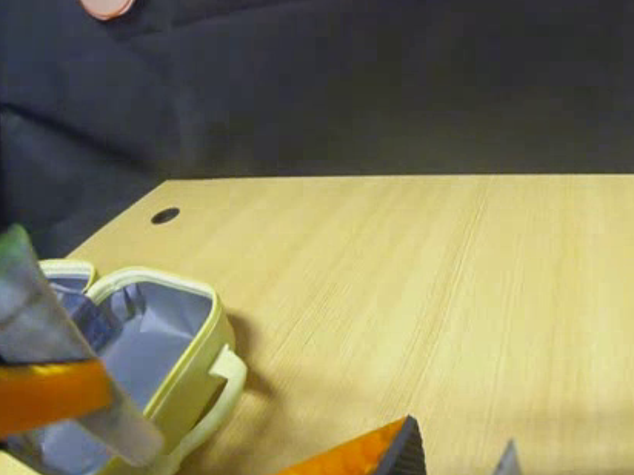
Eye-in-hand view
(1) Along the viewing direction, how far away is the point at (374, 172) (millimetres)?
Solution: 780 mm.
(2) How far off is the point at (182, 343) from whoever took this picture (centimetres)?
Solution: 52.5 cm.
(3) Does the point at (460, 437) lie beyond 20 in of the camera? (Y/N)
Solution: N.
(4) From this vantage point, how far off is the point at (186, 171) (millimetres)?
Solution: 979 mm.
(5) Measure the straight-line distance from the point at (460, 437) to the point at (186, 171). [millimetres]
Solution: 803 mm.
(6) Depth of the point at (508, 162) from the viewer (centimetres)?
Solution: 65.8 cm.
